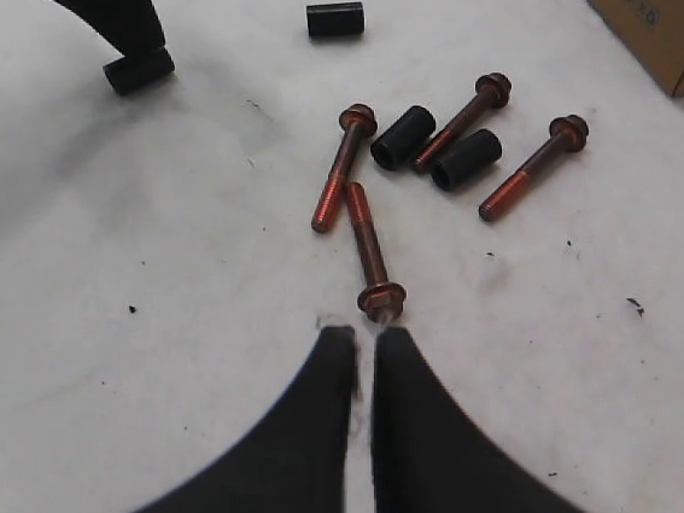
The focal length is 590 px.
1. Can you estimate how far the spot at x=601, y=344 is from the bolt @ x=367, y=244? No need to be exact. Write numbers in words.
Ten centimetres.
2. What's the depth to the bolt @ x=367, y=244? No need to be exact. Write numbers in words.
Twenty-six centimetres.
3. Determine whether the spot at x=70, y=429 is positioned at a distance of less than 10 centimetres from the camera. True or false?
False.
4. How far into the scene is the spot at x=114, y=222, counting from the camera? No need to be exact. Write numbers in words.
Twenty-eight centimetres.
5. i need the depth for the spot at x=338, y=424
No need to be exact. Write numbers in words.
Nine centimetres.
